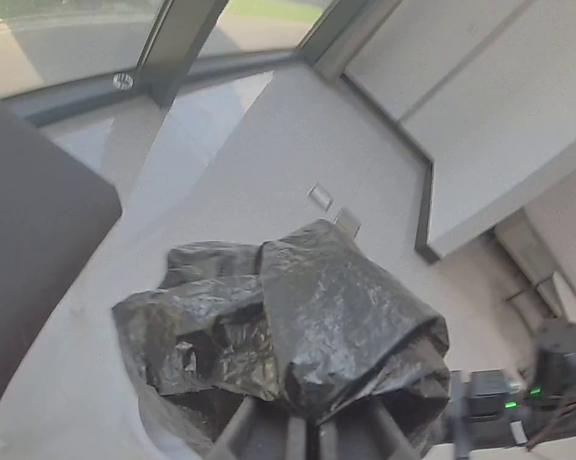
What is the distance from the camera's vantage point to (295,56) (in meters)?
2.058

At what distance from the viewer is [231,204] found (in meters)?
1.066

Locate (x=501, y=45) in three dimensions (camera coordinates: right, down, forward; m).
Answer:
(1.573, -1.300, 1.751)

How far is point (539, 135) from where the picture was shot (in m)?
1.280

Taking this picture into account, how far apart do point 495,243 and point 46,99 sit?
297.9 cm

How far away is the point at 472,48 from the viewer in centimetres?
187.2

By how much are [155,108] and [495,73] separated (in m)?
2.321

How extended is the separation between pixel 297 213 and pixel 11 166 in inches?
40.23

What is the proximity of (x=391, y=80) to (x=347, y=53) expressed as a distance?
1.584 ft

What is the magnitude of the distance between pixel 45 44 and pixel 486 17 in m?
2.579

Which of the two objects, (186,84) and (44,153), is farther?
(186,84)

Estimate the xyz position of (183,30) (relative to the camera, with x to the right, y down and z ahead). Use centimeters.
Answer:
(-34.4, -61.9, 85.2)

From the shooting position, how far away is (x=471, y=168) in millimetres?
1761

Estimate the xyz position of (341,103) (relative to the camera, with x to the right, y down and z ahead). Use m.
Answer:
(0.389, -0.924, 2.183)

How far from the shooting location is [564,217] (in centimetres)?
192.0

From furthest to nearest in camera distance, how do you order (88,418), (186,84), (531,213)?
1. (531,213)
2. (186,84)
3. (88,418)

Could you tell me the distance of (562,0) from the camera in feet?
4.443

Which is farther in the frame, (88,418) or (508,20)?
(508,20)

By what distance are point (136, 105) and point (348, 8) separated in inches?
66.51

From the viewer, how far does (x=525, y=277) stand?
92.22 inches

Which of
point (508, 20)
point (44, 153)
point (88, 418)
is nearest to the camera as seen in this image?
point (44, 153)

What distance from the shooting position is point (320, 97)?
6.664ft

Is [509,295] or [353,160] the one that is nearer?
[353,160]
